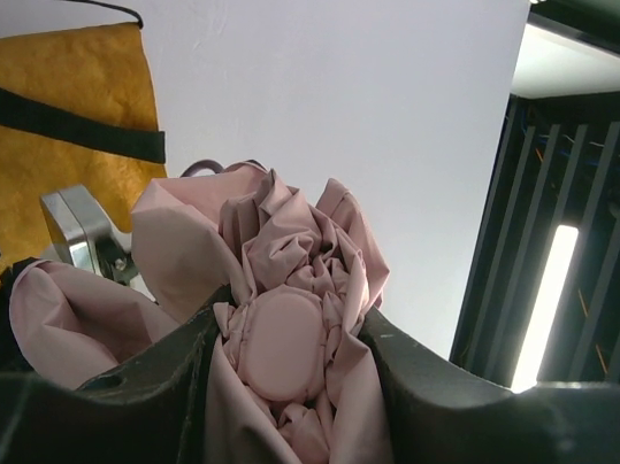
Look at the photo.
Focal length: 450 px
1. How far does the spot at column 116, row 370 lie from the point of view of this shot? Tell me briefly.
The spot at column 116, row 370 sits about 0.077 metres away.
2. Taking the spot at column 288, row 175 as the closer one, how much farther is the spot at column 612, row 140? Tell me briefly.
About 1.098 metres further away.
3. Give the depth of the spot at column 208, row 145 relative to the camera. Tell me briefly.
Close to 0.769 metres.
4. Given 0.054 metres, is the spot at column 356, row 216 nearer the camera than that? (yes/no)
No
